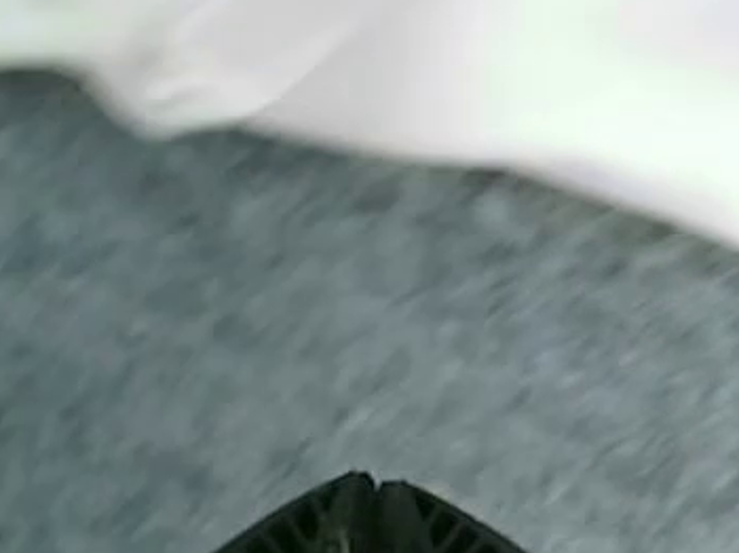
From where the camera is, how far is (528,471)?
19.1 centimetres

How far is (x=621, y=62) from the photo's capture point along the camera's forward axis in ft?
0.538

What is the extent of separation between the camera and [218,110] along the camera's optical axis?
173 mm

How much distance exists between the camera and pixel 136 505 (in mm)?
202

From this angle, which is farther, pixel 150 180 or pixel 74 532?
pixel 74 532

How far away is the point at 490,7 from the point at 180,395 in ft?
0.309

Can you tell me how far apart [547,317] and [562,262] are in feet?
0.037

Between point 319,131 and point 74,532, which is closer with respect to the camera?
point 319,131

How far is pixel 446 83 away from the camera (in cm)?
16.8

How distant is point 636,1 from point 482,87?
0.097 ft

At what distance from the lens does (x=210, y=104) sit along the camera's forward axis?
0.173m

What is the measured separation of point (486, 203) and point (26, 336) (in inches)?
3.60

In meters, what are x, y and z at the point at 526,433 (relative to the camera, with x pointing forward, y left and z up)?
(0.188, -0.031, -0.031)

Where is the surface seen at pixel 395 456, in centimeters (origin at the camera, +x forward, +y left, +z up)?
(19.3, -0.5, -3.6)

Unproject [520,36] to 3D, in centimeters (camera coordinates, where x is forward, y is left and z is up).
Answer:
(16.4, -2.6, 4.1)

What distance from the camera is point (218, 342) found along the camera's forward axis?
18.8 centimetres

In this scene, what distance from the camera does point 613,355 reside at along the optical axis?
182 mm

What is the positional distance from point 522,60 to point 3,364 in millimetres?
114

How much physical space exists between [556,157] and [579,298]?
28mm

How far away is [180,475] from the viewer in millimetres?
198

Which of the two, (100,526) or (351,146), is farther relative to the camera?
(100,526)
